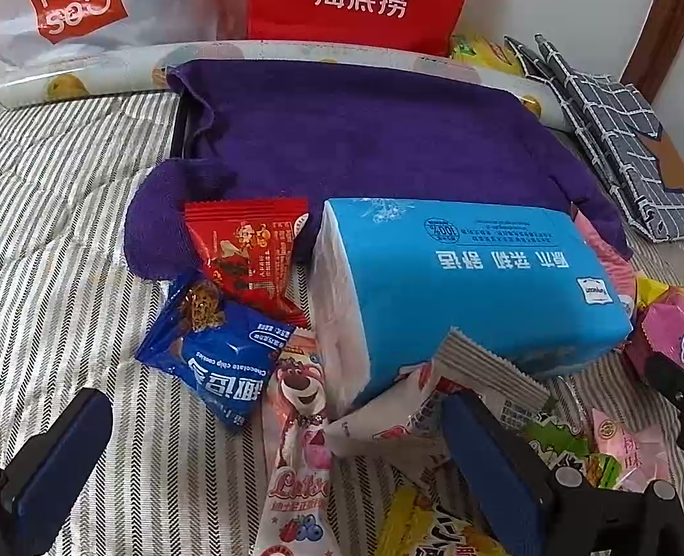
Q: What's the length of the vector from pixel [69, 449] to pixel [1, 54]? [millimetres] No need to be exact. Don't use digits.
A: Four hundred seventeen millimetres.
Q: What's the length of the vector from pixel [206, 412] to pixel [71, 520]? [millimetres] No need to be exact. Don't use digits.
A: Eighty millimetres.
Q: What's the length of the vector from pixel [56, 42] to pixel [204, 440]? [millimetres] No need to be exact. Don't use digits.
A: Three hundred seventy-three millimetres.
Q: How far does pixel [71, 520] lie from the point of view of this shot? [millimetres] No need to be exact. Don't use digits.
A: One hundred thirteen millimetres.
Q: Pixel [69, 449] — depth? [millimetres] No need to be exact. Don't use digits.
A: Seventy-one millimetres.
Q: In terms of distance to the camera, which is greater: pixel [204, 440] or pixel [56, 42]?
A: Pixel [56, 42].
